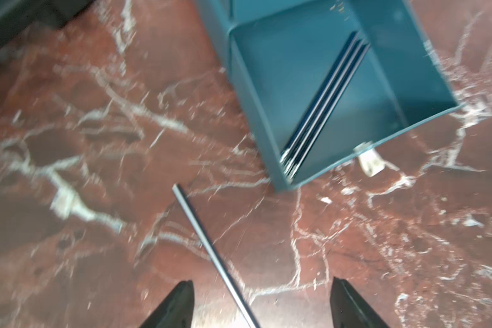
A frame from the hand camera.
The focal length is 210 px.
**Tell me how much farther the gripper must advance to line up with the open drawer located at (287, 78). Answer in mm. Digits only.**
198

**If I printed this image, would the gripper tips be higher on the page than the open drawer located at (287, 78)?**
no

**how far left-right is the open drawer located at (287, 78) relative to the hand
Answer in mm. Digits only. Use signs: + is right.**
+29

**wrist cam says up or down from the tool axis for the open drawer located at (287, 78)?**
up

